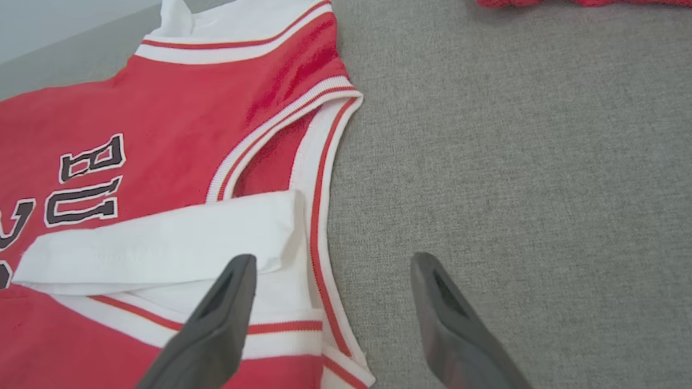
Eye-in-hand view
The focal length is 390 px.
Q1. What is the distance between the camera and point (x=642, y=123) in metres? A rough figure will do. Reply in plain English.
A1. That's 0.16 m.

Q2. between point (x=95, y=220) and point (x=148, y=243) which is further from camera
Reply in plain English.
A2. It would be point (x=95, y=220).

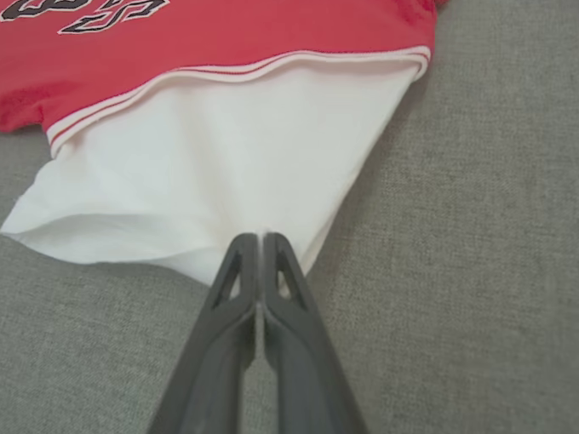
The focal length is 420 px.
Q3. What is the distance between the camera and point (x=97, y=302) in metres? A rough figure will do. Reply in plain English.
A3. That's 0.14 m.

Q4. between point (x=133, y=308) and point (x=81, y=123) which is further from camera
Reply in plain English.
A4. It would be point (x=81, y=123).

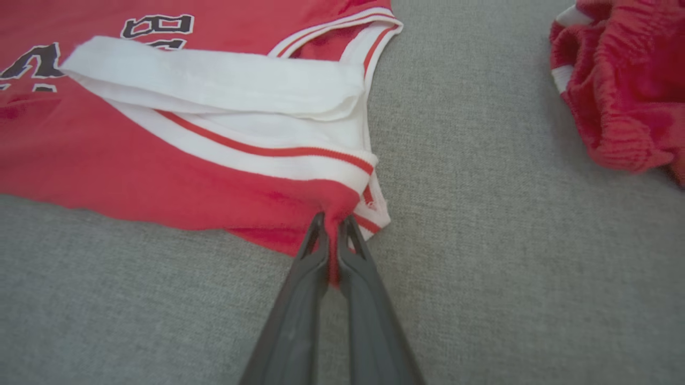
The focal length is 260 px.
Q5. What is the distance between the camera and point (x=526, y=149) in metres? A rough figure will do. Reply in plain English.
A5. That's 0.12 m.

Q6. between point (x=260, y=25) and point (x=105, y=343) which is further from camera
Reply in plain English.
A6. It would be point (x=260, y=25).

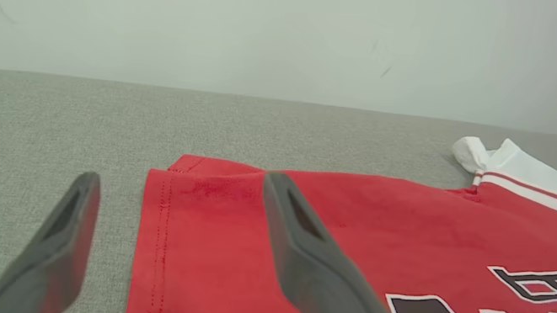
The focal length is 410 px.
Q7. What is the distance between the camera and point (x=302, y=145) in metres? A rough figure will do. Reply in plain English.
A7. That's 0.36 m.

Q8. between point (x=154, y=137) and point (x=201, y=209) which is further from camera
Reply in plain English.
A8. It would be point (x=154, y=137).

